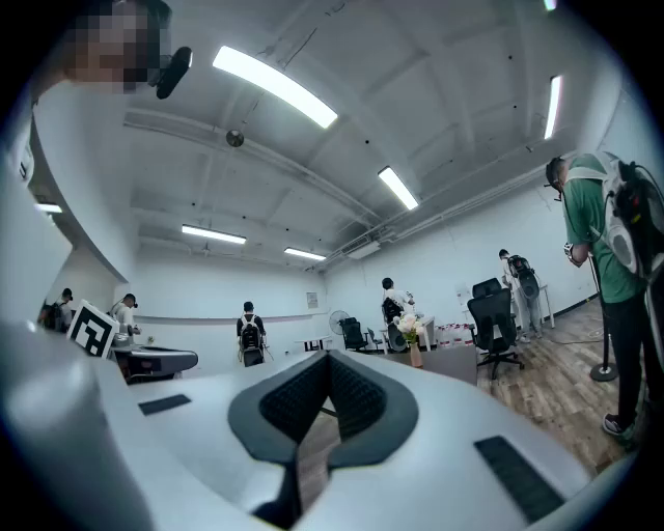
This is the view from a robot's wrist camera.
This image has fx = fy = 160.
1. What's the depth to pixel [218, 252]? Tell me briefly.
Somewhere near 3.19 m.
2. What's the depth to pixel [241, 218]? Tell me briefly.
Somewhere near 2.92 m.
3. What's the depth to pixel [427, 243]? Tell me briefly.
Somewhere near 3.32 m.
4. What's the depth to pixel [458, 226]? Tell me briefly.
Somewhere near 2.84 m.
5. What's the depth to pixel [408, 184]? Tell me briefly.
Somewhere near 2.92 m.
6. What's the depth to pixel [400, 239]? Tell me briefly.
Somewhere near 3.83 m.
